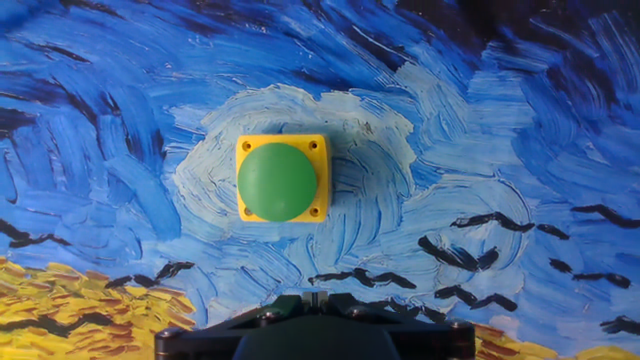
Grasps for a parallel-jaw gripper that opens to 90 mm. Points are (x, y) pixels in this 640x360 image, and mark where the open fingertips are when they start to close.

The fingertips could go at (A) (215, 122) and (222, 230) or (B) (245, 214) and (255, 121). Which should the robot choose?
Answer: B

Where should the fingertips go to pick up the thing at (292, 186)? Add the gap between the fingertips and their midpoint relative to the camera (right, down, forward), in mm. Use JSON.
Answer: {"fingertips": [[230, 176], [340, 177]], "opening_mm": 90, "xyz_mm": [-30, 1, 363]}

